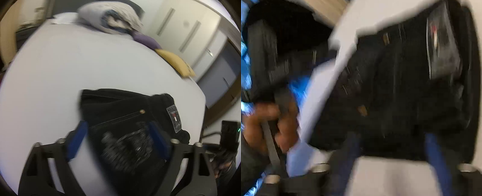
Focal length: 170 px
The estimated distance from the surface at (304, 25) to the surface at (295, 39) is 0.14 meters.
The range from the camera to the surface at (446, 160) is 0.08 meters.
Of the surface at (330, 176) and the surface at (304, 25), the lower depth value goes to the surface at (330, 176).
